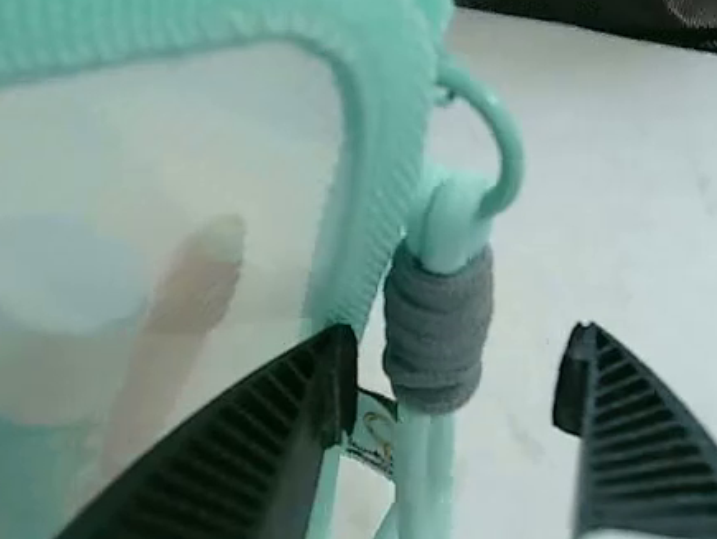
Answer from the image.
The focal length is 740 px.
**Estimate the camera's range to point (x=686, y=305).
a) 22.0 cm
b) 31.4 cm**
b) 31.4 cm

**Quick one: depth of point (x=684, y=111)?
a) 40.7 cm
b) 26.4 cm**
a) 40.7 cm

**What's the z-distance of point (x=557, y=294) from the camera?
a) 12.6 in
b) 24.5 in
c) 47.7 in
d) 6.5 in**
a) 12.6 in

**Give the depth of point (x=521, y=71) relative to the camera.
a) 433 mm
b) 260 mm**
a) 433 mm

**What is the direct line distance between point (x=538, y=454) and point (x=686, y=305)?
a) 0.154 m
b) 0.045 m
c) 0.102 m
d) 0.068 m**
c) 0.102 m

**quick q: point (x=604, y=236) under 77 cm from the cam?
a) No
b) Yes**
b) Yes

